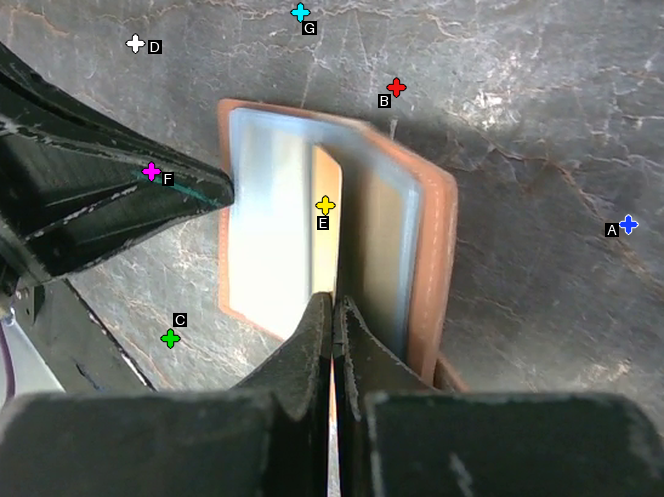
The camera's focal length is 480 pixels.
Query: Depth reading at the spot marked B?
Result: About 159 millimeters
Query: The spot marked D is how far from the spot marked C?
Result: About 169 millimeters
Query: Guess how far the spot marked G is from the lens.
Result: About 176 millimeters
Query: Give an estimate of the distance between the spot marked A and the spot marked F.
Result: About 164 millimeters
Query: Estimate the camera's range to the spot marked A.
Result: About 125 millimeters
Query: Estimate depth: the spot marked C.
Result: About 295 millimeters
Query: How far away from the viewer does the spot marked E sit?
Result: About 158 millimeters
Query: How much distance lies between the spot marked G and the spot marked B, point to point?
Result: About 50 millimeters
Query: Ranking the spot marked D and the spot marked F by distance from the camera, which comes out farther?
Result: The spot marked D
